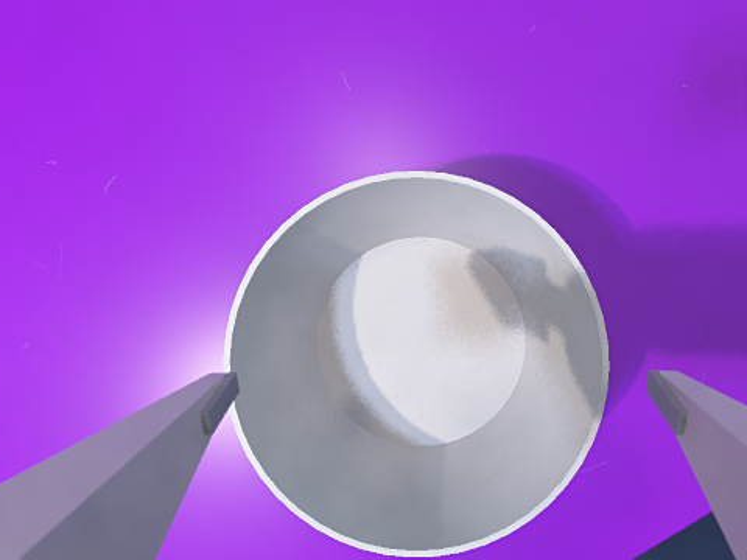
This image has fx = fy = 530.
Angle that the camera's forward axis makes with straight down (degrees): 7
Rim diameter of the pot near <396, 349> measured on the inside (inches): 5.7
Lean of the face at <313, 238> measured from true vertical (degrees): 10
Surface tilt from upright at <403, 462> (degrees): 15
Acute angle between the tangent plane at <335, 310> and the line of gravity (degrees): 90
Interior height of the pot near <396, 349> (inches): 3.1
